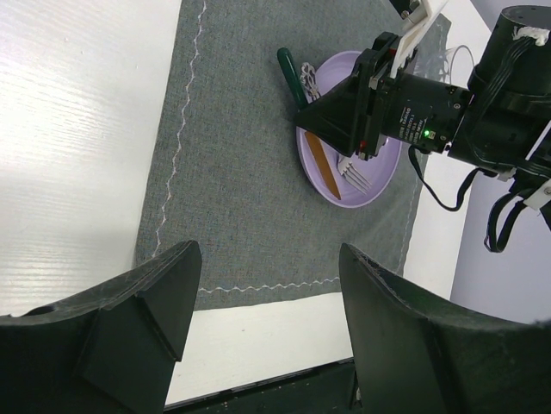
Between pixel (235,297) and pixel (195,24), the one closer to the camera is pixel (195,24).
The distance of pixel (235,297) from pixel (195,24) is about 0.281 m.
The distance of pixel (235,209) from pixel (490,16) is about 0.762 m.
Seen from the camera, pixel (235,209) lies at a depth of 0.366 m.
